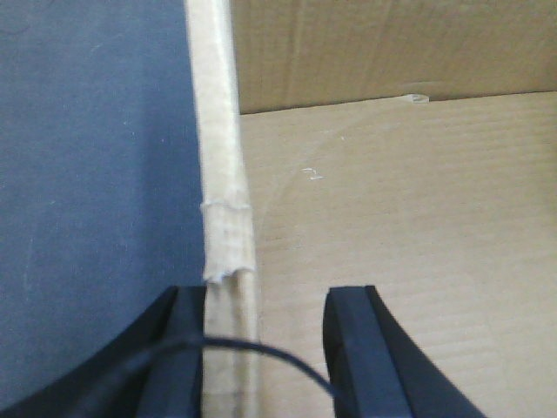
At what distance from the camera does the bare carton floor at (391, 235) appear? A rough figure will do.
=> 29 cm or so.
